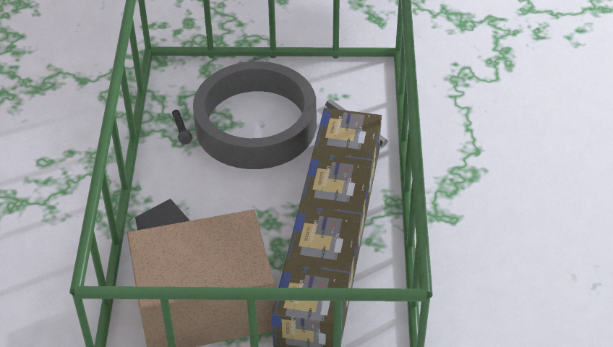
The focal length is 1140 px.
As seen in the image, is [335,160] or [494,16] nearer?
[335,160]

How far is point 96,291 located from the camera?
0.663m

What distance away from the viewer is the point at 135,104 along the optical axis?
2.919 ft

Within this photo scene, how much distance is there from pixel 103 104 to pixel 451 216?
290 millimetres

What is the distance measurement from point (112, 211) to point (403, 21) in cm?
25.0

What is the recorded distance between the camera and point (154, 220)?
2.563 ft

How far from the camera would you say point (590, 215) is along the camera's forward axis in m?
0.820

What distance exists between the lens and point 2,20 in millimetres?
971

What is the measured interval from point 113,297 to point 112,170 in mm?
206

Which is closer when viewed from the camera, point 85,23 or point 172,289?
point 172,289

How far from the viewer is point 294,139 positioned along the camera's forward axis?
84.5 cm

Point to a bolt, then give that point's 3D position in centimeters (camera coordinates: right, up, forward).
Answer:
(183, 133), at (-9.3, 3.0, 86.5)

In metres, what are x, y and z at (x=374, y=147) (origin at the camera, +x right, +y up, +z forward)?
(0.049, 0.019, 0.817)

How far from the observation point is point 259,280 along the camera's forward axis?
0.715 metres

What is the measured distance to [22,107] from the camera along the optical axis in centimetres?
89.9

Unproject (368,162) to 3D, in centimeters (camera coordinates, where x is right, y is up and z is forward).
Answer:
(4.4, 0.8, 80.6)

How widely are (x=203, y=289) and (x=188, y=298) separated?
0.033 ft

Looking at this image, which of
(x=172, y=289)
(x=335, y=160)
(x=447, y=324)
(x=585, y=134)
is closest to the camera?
(x=172, y=289)
